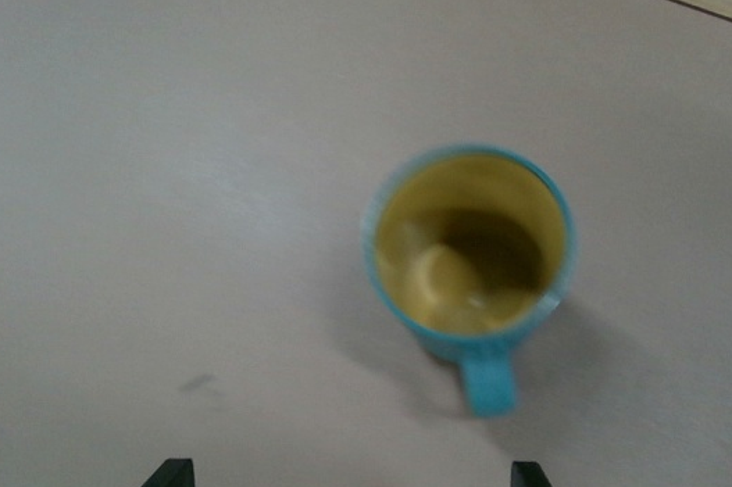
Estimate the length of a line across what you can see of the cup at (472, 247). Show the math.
Real span ≈ 8.7 cm
Edge pixels: (407, 166), (537, 326)
Span in the image = √((537 - 407)² + (326 - 166)²) = 206 px
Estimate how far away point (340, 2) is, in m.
0.379
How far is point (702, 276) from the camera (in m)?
0.288
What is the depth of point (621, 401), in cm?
27.6
